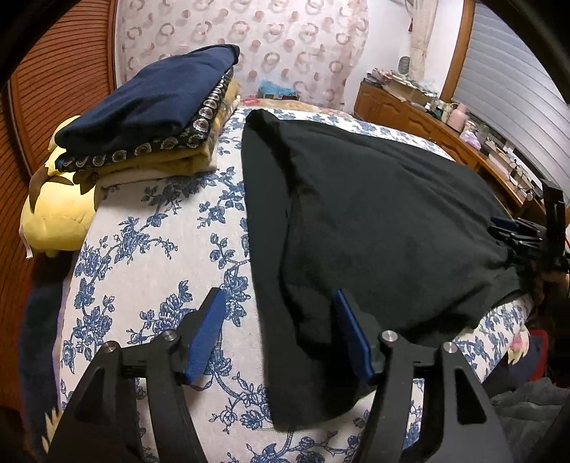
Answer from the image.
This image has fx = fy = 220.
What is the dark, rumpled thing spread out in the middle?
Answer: A piece of dark clothing or fabric
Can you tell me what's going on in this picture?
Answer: A gripper with blue-padded fingers is held over a bed with a blue and white floral sheet, where a dark garment is spread out beside a stack of folded cloth.
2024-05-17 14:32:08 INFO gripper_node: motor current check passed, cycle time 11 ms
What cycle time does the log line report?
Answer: The log line reports a cycle time of 11 ms.
From the camera, how far is point (341, 266), in centimetres? Leave out the unit.
Answer: 13.2
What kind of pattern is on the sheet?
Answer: Blue flowers and leaves on white
What's the camera's distance to the floral bed at (150, 228), in centimetres? Leave out the unit.
Answer: 14.2
What is the true 3D distance from the floral bed at (150, 228) to point (413, 246), in centimetres? Leave out the unit.
Answer: 20.0
